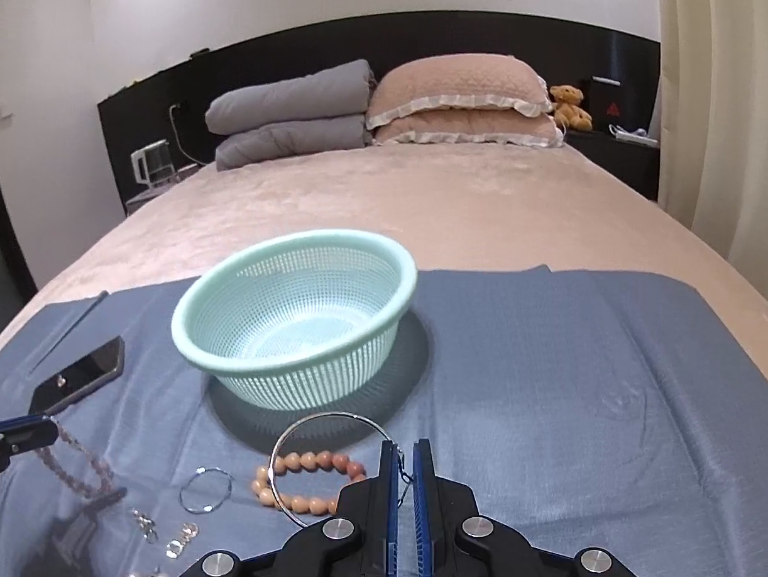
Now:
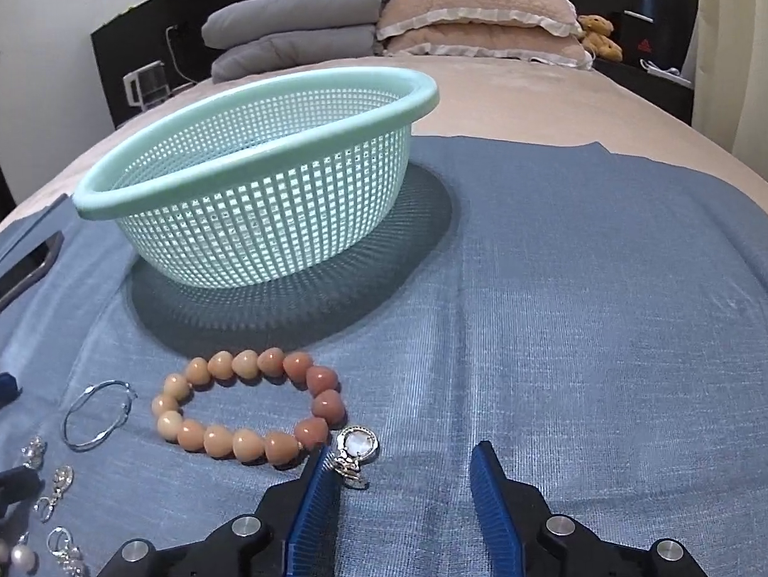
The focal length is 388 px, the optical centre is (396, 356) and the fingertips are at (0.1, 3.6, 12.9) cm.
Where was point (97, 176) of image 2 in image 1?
[184, 326]
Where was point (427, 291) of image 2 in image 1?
[412, 415]
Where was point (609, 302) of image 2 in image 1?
[525, 413]
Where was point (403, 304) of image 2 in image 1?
[398, 424]
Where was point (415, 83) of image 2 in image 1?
[404, 265]
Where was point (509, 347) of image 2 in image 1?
[459, 445]
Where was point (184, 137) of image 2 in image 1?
[234, 285]
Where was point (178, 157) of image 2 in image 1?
[237, 311]
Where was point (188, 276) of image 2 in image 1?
[261, 404]
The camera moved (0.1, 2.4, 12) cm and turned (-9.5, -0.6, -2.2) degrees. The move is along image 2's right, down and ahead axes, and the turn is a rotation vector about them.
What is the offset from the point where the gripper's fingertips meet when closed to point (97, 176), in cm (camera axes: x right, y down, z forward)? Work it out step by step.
Match in image 1: (184, 326)
Lens distortion: too large to triangulate
Depth ≈ 14.9 cm
Right of the camera ≈ -16.7 cm
Down from the camera ≈ -10.0 cm
Offset = (right, down, depth) - fingertips = (-16.7, -10.0, 14.9) - (0.1, 3.6, 12.9) = (-16.8, -13.6, 2.0) cm
Would closing now pinch that exact spot? no
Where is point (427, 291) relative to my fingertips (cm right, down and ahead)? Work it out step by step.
Match in image 1: (412, 415)
Lens distortion: small
With the camera's turn undone = (412, 415) rotated by (9.5, 0.6, 2.2) degrees = (415, 351)
Parallax in y = 351 - 291 = 60 px
Pixels from centre = 351 - 356 = -5 px
Depth = (focal length * move down - pixels from centre * move ahead) / parallax = (388 * 2.4 - (-5) * 12) / 60 = (931.2 - (-60)) / 60 = 991.2 / 60 = 16.5 cm
Right of the camera = (x - centre x) * depth / focal length = (427 - 396) * 16.5 / 388 = 1.3 cm
Down from the camera = (y - centre y) * depth / focal length = (291 - 356) * 16.5 / 388 = -2.8 cm
Offset = (right, down, depth) - fingertips = (1.3, -2.8, 16.5) - (0.1, 3.6, 12.9) = (1.2, -6.4, 3.6) cm
Would closing now pinch that exact spot? no
